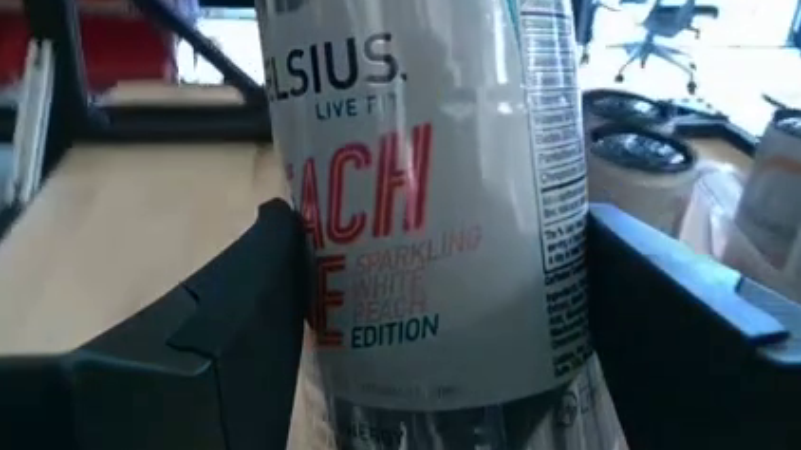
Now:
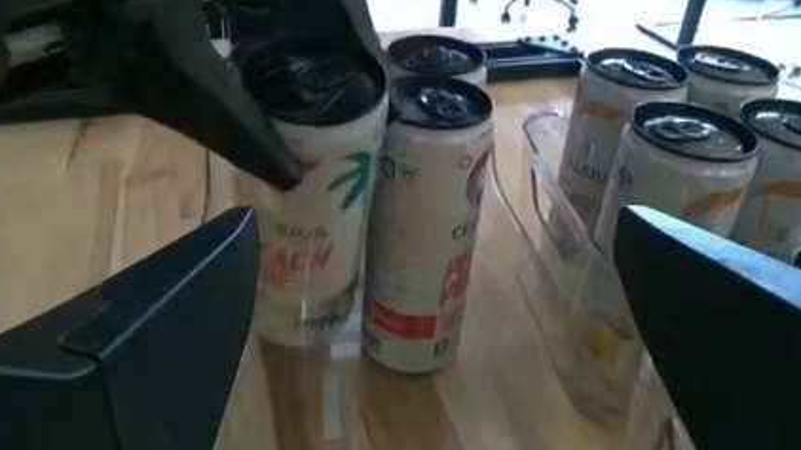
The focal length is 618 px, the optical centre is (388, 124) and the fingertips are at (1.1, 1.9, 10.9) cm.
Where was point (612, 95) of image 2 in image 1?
[800, 152]
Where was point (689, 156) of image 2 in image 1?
out of view
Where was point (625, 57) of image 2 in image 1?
out of view
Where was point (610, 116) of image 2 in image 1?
[798, 171]
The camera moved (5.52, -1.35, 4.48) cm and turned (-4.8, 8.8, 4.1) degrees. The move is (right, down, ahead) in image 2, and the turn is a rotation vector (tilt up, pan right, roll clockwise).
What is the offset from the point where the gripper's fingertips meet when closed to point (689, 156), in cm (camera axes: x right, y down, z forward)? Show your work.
In image 1: out of view, so can't triangulate
Estimated depth ≈ 25.2 cm
Right of the camera = (x − centre x) × depth / focal length = (689 − 388) × 25.2 / 618 = 12.3 cm
Down from the camera = (y − centre y) × depth / focal length = (156 − 124) × 25.2 / 618 = 1.3 cm
From the fingertips = (right, down, depth) − fingertips = (12.3, 1.3, 25.2) − (1.1, 1.9, 10.9) = (11.2, -0.6, 14.3) cm
Between the fingers? no
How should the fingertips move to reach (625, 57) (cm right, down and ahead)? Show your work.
In image 1: out of view, so can't triangulate
Estimated depth ≈ 34.1 cm
Right of the camera = (x − centre x) × depth / focal length = (625 − 388) × 34.1 / 618 = 13.1 cm
Down from the camera = (y − centre y) × depth / focal length = (57 − 124) × 34.1 / 618 = -3.7 cm
From the fingertips = (right, down, depth) − fingertips = (13.1, -3.7, 34.1) − (1.1, 1.9, 10.9) = (12.0, -5.6, 23.2) cm
Between the fingers? no
